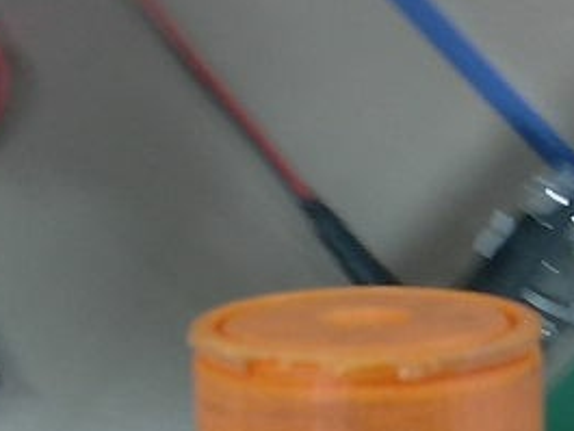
(1) Can you tell me whether the surface at (x=492, y=83) or the surface at (x=549, y=336) is closer to the camera?
Solution: the surface at (x=549, y=336)
(2) How far does the surface at (x=213, y=280) lie from the point of view of this shot in mm?
Solution: roughly 334 mm
(3) What is the distance between the camera and the surface at (x=278, y=204) in mm?
Solution: roughly 336 mm
(4) Please tell me the depth of the surface at (x=22, y=358) as seen from the camera. (in mm)
Solution: roughly 323 mm
(5) how far between the surface at (x=549, y=336) and the surface at (x=492, y=83)
(in mm)
Solution: roughly 99 mm
(6) What's the distance from my viewpoint to the surface at (x=157, y=202) in mm?
Solution: roughly 328 mm
(7) Find out if the surface at (x=185, y=29) is farther than 400 mm from the camera
True or false?
Solution: false
